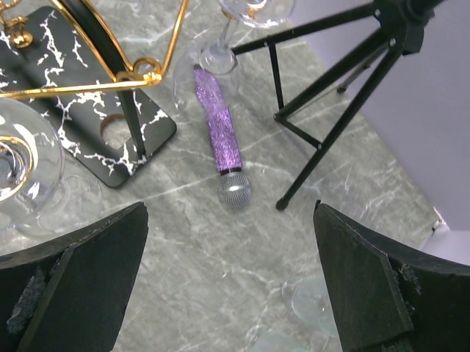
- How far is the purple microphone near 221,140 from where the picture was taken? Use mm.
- About 458 millimeters
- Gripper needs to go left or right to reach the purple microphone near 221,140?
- Left
